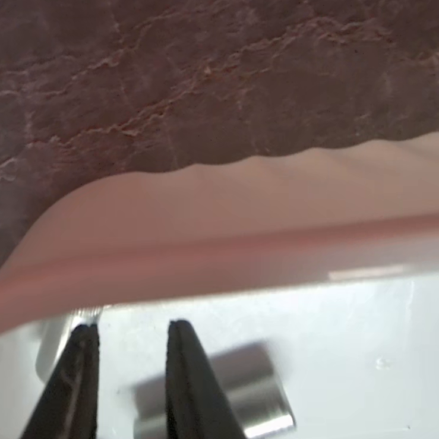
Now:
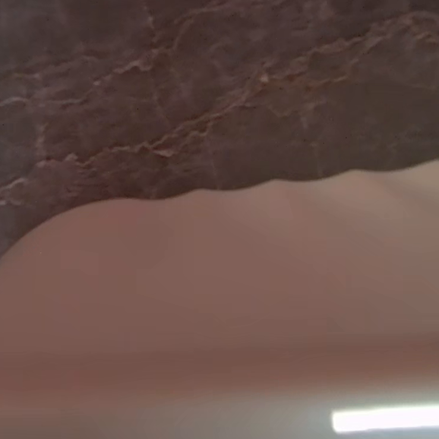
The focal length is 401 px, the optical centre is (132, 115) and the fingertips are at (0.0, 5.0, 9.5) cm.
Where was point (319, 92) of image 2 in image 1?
[250, 81]
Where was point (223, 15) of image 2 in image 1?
[174, 21]
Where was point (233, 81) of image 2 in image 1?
[183, 73]
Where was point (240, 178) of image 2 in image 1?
[192, 150]
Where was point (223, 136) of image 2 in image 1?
[176, 117]
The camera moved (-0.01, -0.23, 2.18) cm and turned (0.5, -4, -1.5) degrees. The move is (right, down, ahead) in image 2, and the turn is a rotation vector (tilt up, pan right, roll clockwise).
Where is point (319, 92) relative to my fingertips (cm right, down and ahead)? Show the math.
In image 1: (250, 81)
Lens distortion: small
With the camera's turn undone = (250, 81) rotated by (-0.5, 4, 1.5) degrees = (282, 87)
Parallax in x = 282 - 319 = -37 px
Pixels from centre = 282 - 132 = 150 px
Depth = (focal length × move right - pixels from centre × move ahead) / parallax = (401 × (-0.01) - 150 × 2.18) / (-37) = (-4.01 - 327) / (-37) = -331.01 / (-37) = 8.9 cm
Right of the camera = (x - centre x) × depth / focal length = (319 - 132) × 8.9 / 401 = 4.2 cm
Down from the camera = (y - centre y) × depth / focal length = (92 - 115) × 8.9 / 401 = -0.5 cm
From the fingertips = (right, down, depth) - fingertips = (4.2, -0.5, 8.9) - (0.0, 5.0, 9.5) = (4.2, -5.5, -0.6) cm
If I closed now, would that point be between the fingertips? no
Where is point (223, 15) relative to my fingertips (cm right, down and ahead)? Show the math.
In image 1: (174, 21)
Lens distortion: small
With the camera's turn undone = (174, 21) rotated by (-0.5, 4, 1.5) degrees = (205, 25)
Parallax in x = 205 - 223 = -18 px
Pixels from centre = 205 - 132 = 73 px
Depth = (focal length × move right - pixels from centre × move ahead) / parallax = (401 × (-0.01) - 73 × 2.18) / (-18) = (-4.01 - 159.14) / (-18) = -163.15 / (-18) = 9.1 cm
Right of the camera ≈ 2.1 cm
Down from the camera ≈ -2.1 cm
From the fingertips = (right, down, depth) - fingertips = (2.1, -2.1, 9.1) - (0.0, 5.0, 9.5) = (2.1, -7.1, -0.4) cm
If I closed now, would that point be between the fingertips? no
